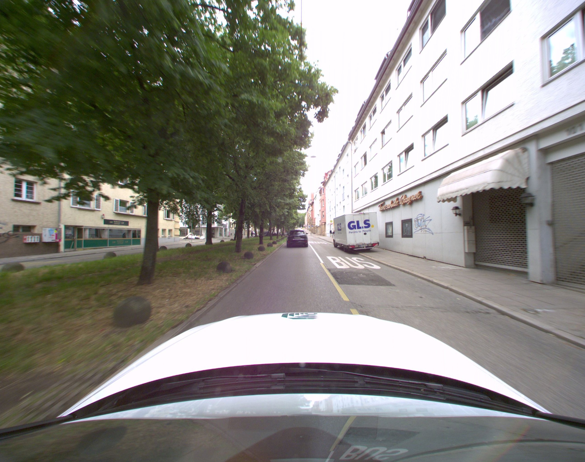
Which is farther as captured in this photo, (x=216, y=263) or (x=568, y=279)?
(x=216, y=263)

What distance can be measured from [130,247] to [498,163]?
28.8 meters

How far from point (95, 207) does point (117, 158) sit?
73.4 feet

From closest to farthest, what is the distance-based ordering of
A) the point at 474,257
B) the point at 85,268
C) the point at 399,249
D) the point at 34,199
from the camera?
the point at 85,268, the point at 474,257, the point at 399,249, the point at 34,199

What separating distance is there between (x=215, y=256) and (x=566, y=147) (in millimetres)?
12347

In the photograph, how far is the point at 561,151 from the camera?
5.60 m

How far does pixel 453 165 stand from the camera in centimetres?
890

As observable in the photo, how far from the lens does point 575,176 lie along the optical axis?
5544 mm

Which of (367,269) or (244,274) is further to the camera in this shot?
(367,269)

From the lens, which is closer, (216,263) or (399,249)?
(216,263)

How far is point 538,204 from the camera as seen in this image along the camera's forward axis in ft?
19.6

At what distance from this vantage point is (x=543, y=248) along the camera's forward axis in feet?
19.4

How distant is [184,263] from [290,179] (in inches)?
251

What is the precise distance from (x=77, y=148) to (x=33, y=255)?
19960mm

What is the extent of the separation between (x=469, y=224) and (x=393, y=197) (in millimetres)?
6635

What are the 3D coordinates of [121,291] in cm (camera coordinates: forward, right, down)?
(468, -374, 131)

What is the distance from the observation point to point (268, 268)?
9.00 m

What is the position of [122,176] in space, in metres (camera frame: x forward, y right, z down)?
(3.77, -3.00, -0.91)

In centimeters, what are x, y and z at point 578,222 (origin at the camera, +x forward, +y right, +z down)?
(591, 763, -18)

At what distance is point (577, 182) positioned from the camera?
19.4 feet

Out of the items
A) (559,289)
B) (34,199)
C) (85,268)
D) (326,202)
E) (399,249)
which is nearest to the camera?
(559,289)

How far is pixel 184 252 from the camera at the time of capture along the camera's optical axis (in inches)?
487

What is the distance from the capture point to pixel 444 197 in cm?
816
